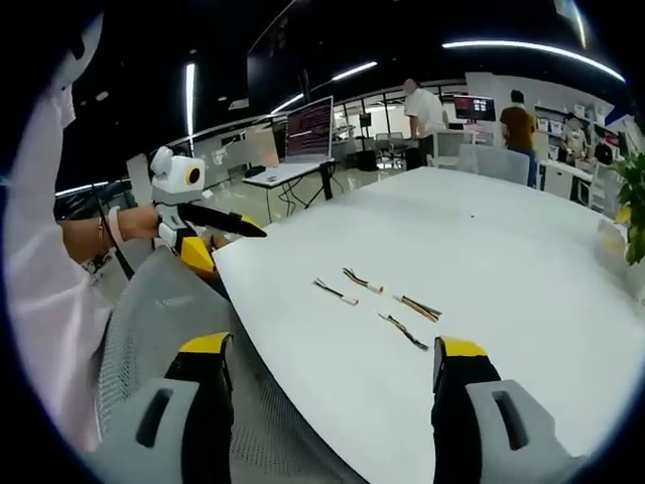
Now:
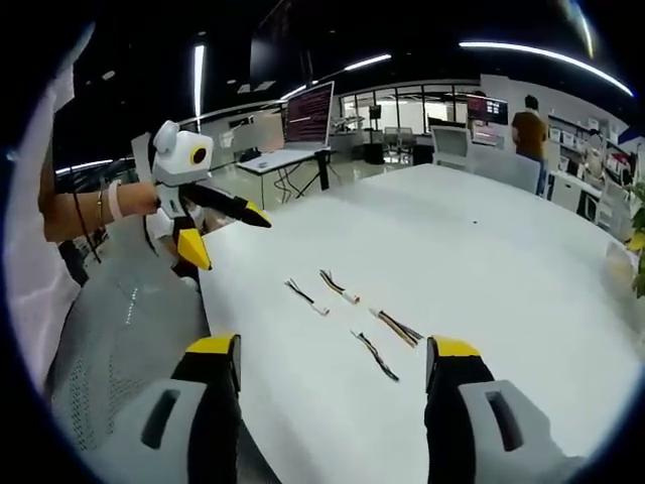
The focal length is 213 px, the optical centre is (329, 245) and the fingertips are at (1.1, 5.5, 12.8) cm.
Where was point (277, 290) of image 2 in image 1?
[305, 289]
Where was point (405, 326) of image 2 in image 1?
[426, 306]
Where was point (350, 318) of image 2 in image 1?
[377, 305]
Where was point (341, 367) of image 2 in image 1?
[376, 345]
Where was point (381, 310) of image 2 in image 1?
[403, 296]
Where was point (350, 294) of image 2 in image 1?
[374, 286]
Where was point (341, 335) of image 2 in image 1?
[370, 319]
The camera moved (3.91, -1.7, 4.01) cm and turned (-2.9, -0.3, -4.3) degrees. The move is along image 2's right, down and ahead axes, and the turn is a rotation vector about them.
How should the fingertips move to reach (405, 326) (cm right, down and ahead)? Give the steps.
In image 1: (426, 306)
Lens distortion: small
With the camera's turn undone = (426, 306) rotated by (2.9, 0.3, 4.3) degrees = (422, 302)
Parallax in y = 302 − 326 = -24 px
Pixels from centre = 302 − 245 = 57 px
Depth = (focal length × move down − pixels from centre × move ahead) ÷ parallax = (213 × (-1.7) − 57 × 4.01) ÷ (-24) = (-362.1 − 228.57) ÷ (-24) = -590.67 ÷ (-24) = 24.6 cm
Right of the camera ≈ 9.8 cm
Down from the camera ≈ 10.4 cm
From the fingertips = (right, down, depth) − fingertips = (9.8, 10.4, 24.6) − (1.1, 5.5, 12.8) = (8.7, 4.9, 11.8) cm
If I closed now, would that point be between the fingertips? no
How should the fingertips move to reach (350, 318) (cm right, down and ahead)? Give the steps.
In image 1: (377, 305)
Lens distortion: too large to triangulate
Depth ≈ 26.7 cm
Right of the camera ≈ 2.8 cm
Down from the camera ≈ 9.6 cm
From the fingertips = (right, down, depth) − fingertips = (2.8, 9.6, 26.7) − (1.1, 5.5, 12.8) = (1.7, 4.1, 13.9) cm
If I closed now, would that point be between the fingertips? no
